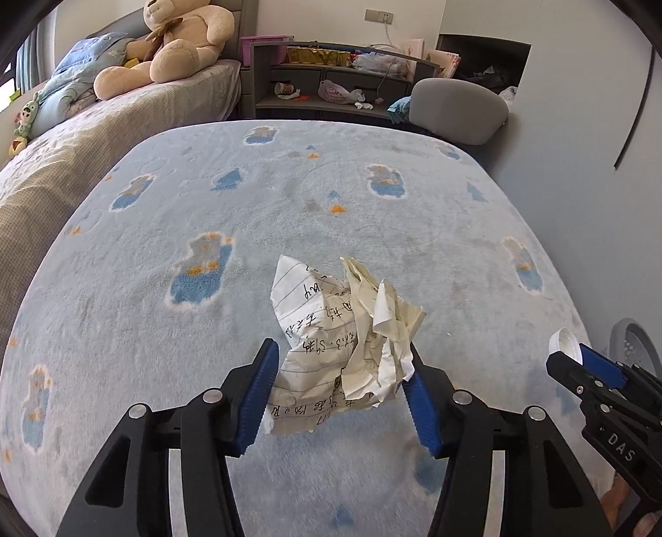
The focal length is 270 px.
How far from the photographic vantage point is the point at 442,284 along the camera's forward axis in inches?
8.77

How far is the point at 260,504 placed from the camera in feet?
0.333

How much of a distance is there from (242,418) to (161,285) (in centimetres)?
17.6

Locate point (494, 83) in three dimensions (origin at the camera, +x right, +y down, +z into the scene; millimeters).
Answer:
(842, -997, 940)

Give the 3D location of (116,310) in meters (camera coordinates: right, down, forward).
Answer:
(-0.183, 0.032, 0.169)

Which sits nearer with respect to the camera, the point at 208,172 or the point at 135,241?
the point at 135,241

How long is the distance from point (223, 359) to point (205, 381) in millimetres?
20

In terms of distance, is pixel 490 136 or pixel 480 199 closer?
pixel 480 199

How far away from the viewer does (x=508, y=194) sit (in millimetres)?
733

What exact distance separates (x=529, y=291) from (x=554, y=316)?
0.043 meters

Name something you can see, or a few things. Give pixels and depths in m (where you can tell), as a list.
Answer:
- grey chair (456, 110): 0.663 m
- teddy bear (172, 43)
- light blue patterned blanket (250, 198): 0.276 m
- grey shelf (336, 82)
- lid (564, 342)

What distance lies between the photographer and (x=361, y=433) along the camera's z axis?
13.8 centimetres

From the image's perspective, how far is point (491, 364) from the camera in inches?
6.84

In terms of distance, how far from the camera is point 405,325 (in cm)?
10.2

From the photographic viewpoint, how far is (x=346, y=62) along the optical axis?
120.8 centimetres

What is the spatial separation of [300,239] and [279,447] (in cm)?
17.3

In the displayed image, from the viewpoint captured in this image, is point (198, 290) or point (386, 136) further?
point (386, 136)

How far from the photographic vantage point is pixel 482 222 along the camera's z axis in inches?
11.78
